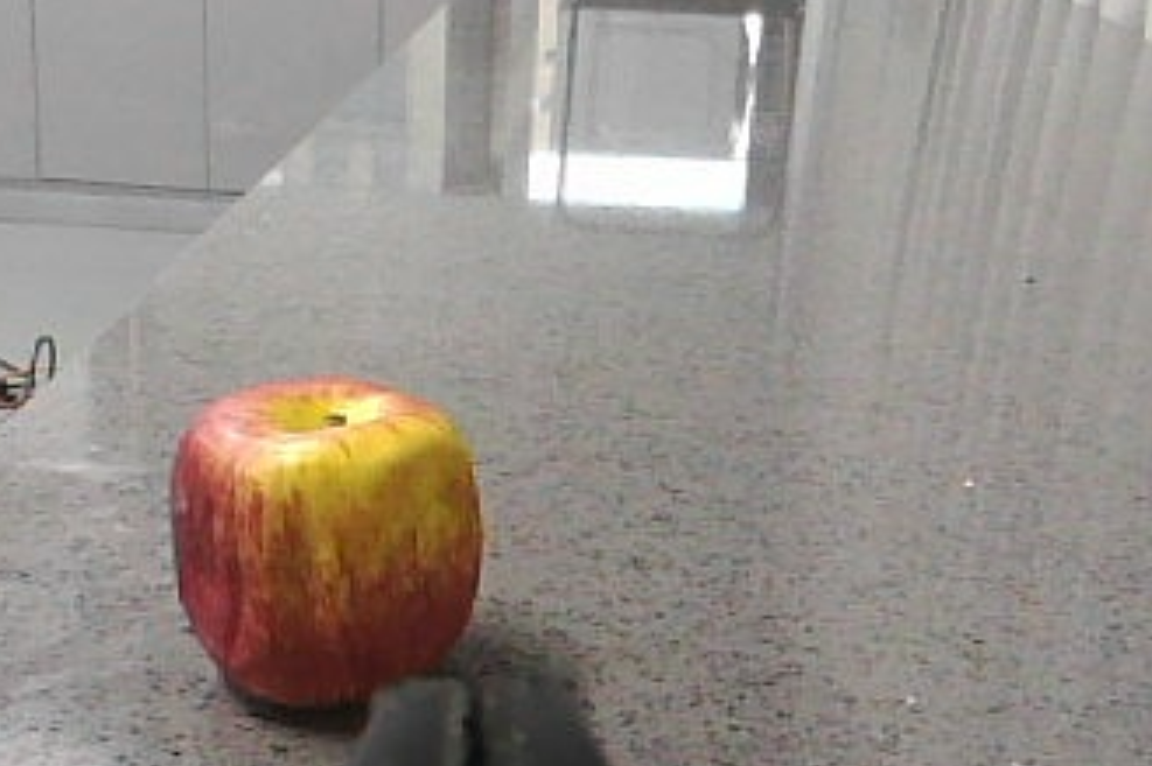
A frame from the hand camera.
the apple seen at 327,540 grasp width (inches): 3
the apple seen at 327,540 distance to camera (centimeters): 37
